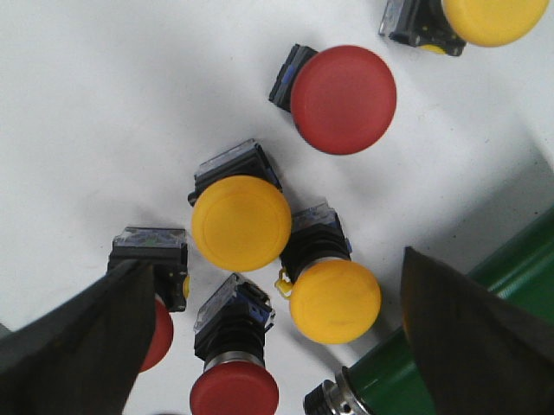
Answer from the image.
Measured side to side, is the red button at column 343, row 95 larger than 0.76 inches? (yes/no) yes
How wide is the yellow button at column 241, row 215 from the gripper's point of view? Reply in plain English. The estimated width of the yellow button at column 241, row 215 is 1.5 inches.
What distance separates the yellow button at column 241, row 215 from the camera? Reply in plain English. The distance from the camera to the yellow button at column 241, row 215 comes out to 6.2 inches.
